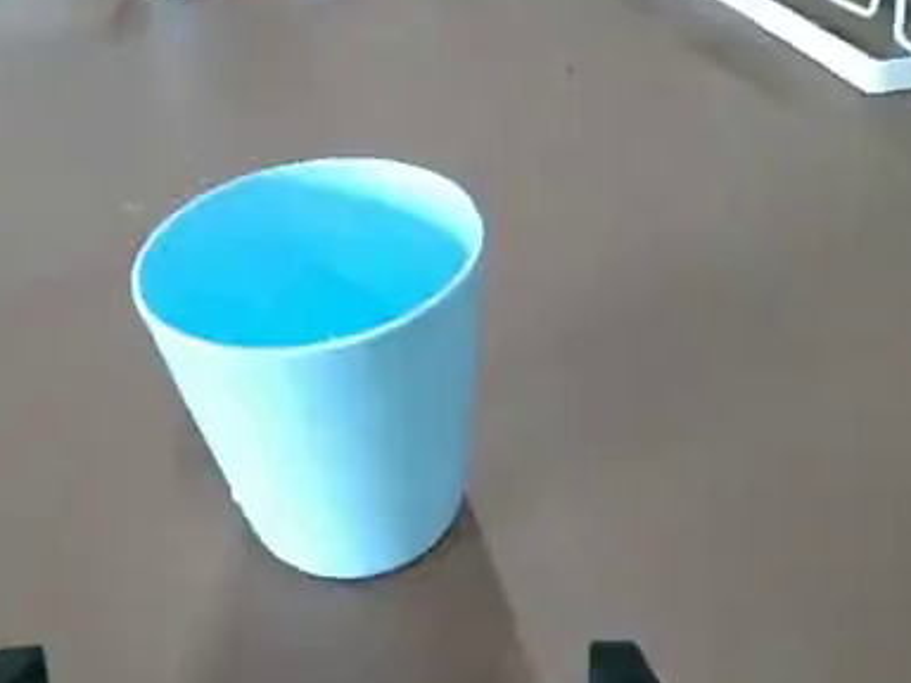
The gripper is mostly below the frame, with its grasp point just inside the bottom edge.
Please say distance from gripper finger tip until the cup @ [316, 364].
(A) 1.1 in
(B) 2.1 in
(B) 2.1 in
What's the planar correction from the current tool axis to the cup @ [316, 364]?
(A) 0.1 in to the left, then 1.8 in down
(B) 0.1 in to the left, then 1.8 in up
(B) 0.1 in to the left, then 1.8 in up
